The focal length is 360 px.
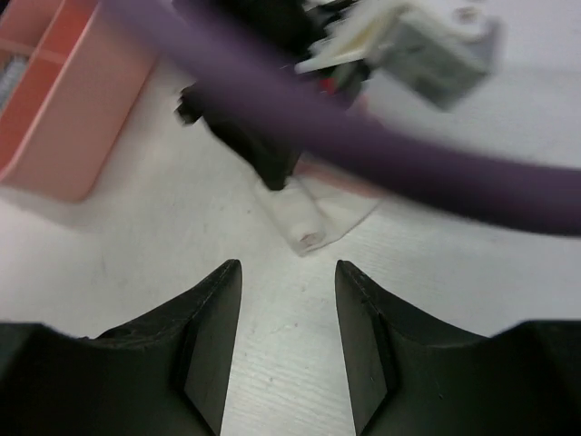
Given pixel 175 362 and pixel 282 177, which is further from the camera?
pixel 282 177

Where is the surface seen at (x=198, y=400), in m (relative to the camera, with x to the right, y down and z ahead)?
(-0.021, 0.043, 0.084)

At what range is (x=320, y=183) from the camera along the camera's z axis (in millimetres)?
289

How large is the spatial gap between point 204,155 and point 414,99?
18.6 cm

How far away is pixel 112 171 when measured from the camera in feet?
1.131

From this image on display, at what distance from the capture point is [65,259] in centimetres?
33.3

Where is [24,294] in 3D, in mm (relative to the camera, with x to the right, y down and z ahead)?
(-250, 74, 334)

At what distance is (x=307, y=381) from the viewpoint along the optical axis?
0.254 metres

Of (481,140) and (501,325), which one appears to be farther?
(481,140)

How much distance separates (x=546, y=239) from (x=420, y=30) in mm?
188

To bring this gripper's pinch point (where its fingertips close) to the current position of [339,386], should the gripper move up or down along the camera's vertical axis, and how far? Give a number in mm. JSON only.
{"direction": "down", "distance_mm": 99}

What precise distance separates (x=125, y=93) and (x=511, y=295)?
0.360 meters

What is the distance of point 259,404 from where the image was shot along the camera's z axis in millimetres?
257

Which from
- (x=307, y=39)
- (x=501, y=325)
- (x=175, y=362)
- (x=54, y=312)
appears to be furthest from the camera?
(x=54, y=312)

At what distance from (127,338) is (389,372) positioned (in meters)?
0.050

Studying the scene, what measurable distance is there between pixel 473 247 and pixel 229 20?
211 millimetres

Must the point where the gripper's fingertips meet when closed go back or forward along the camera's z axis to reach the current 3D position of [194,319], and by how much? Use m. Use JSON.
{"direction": "back", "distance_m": 0.066}

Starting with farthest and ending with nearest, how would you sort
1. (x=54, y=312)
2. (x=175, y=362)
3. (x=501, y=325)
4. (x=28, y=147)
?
(x=54, y=312)
(x=28, y=147)
(x=501, y=325)
(x=175, y=362)

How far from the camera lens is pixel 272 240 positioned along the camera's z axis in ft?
0.943

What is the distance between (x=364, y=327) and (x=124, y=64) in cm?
33.4

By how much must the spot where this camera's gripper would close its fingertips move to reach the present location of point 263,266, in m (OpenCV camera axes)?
(-0.017, 0.021, 0.134)

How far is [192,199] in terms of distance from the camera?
0.315 meters

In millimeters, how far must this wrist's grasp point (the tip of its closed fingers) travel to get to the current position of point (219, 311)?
47

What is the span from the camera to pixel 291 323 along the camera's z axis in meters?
0.267

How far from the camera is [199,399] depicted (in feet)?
0.277

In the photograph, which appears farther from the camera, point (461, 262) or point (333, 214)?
point (333, 214)

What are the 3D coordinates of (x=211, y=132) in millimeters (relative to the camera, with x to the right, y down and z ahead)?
(-50, -55, 231)
